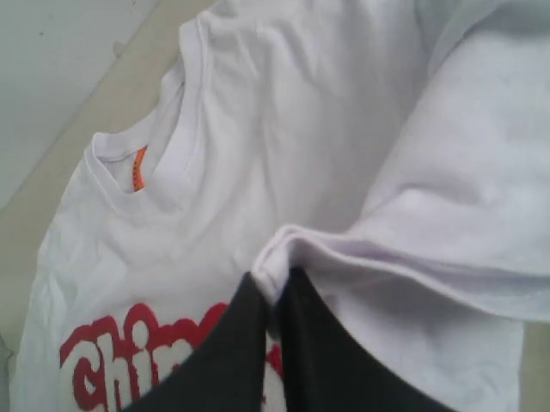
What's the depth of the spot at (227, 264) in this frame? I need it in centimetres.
approx. 22.3 centimetres

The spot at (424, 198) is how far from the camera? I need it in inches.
approx. 5.0 inches

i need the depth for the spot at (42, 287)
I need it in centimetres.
approx. 43.5 centimetres

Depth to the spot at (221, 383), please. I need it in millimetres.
approx. 67 millimetres

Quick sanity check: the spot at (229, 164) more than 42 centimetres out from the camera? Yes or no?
no

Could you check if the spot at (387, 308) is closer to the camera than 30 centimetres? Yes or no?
yes

